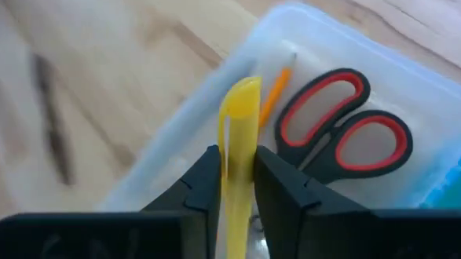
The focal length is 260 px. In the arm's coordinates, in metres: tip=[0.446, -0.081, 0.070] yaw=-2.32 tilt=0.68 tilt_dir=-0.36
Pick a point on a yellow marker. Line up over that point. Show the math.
Yellow marker: at (236, 161)
Where the gripper would land: (243, 161)
Error right in the image ≈ -0.001 m
Error up in the image ≈ -0.001 m
Image right, in the arm's axes = (cos(yaw), sin(yaw)) = (cos(-2.32), sin(-2.32)) = (-0.681, -0.732)
Image up, in the arm's axes = (-sin(yaw), cos(yaw)) = (0.732, -0.681)
Move = error right * image right + error up * image up = -0.001 * (-0.681, -0.732) + (-0.001) * (0.732, -0.681) = (0.000, 0.001) m
Goal = tip + move = (0.446, -0.081) + (0.000, 0.001) = (0.446, -0.080) m
Length of the move = sqrt(0.000^2 + 0.001^2) = 0.001 m
Lined up before the move (within 0.02 m)? 0.001 < 0.02, so yes
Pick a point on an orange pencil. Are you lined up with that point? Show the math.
Orange pencil: at (273, 96)
Where the gripper would land: (243, 161)
Error right in the image ≈ 0.008 m
Error up in the image ≈ 0.053 m
Image right, in the arm's axes = (cos(yaw), sin(yaw)) = (cos(-2.32), sin(-2.32)) = (-0.681, -0.732)
Image up, in the arm's axes = (-sin(yaw), cos(yaw)) = (0.732, -0.681)
Move = error right * image right + error up * image up = 0.008 * (-0.681, -0.732) + 0.053 * (0.732, -0.681) = (0.033, -0.042) m
Goal = tip + move = (0.446, -0.081) + (0.033, -0.042) = (0.479, -0.123) m
Length of the move = sqrt(0.033^2 + (-0.042)^2) = 0.053 m
Lined up (within 0.02 m)? 0.053 >= 0.02, so no
